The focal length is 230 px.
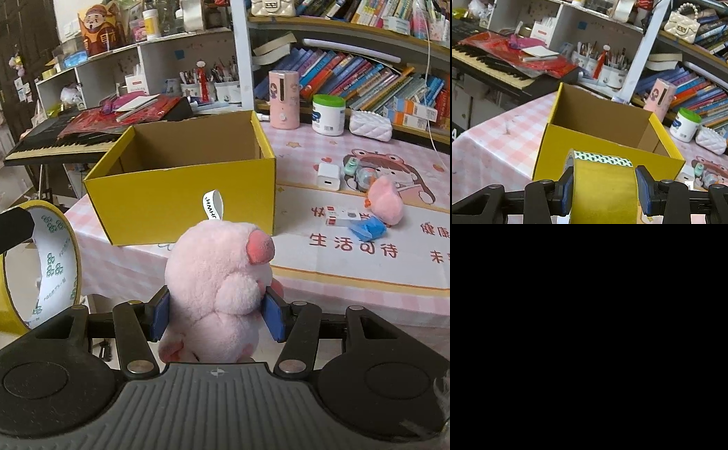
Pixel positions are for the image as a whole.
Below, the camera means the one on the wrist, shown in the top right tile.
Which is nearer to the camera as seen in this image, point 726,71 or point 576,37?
point 726,71

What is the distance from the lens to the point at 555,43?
41.86 inches

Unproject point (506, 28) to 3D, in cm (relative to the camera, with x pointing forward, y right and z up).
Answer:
(122.1, -48.8, 47.9)

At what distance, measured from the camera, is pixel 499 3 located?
1.079 metres

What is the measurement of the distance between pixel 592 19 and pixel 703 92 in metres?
0.682

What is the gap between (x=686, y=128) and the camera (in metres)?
0.772

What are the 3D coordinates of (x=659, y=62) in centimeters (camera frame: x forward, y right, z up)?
(88.4, 27.7, 19.7)

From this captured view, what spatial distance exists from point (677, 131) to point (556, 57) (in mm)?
559

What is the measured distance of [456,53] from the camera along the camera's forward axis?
783mm

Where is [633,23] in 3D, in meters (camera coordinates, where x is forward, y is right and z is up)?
(0.926, 0.178, 0.376)

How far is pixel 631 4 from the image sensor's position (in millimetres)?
769

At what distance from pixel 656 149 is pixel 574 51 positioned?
2.542 ft

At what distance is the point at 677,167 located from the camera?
374 mm

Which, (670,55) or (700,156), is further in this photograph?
(670,55)

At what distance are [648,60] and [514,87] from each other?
0.524 meters

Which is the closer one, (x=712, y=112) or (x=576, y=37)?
(x=712, y=112)

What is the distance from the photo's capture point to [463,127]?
1311 millimetres

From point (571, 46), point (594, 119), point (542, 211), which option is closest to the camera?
point (542, 211)

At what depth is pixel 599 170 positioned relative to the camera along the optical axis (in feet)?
0.402

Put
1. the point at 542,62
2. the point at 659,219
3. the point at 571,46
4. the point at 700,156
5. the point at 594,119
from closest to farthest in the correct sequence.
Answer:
the point at 659,219, the point at 594,119, the point at 700,156, the point at 542,62, the point at 571,46

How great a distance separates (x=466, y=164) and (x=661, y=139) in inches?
16.50

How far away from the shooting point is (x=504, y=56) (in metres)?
0.770

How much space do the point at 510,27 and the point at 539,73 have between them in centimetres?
70.0
